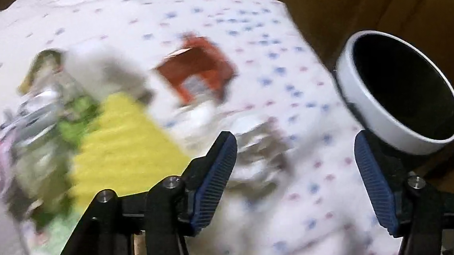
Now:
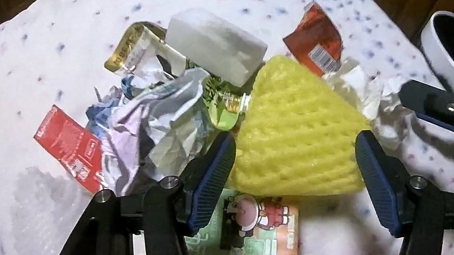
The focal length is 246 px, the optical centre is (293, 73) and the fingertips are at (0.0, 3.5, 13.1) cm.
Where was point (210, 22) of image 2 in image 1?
[96, 54]
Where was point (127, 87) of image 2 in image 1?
[20, 112]
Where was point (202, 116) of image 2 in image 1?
[58, 142]
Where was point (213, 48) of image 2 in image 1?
[91, 79]
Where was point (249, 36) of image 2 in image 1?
[130, 66]
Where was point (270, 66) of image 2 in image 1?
[107, 105]
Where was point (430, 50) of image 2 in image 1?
[343, 75]
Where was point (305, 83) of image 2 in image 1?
[132, 123]
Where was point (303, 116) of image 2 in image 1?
[119, 157]
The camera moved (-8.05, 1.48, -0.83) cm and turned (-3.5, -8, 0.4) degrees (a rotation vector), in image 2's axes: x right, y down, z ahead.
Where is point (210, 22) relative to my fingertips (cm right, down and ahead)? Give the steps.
In image 1: (96, 54)
Lens distortion: too large to triangulate
Depth by eye ≈ 19.5 cm
Right of the camera ≈ -6.9 cm
Down from the camera ≈ -4.3 cm
From the fingertips = (right, down, depth) - fingertips = (-6.9, -4.3, 19.5) - (0.0, 3.5, 13.1) = (-6.9, -7.8, 6.4) cm
If I closed now, would that point be between the fingertips? no
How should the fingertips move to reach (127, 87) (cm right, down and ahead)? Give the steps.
In image 1: (20, 112)
Lens distortion: too large to triangulate
Depth by eye ≈ 12.7 cm
Right of the camera ≈ -10.3 cm
Down from the camera ≈ 0.9 cm
From the fingertips = (right, down, depth) - fingertips = (-10.3, 0.9, 12.7) - (0.0, 3.5, 13.1) = (-10.3, -2.6, -0.4) cm
If I closed now, would that point be between the fingertips? no
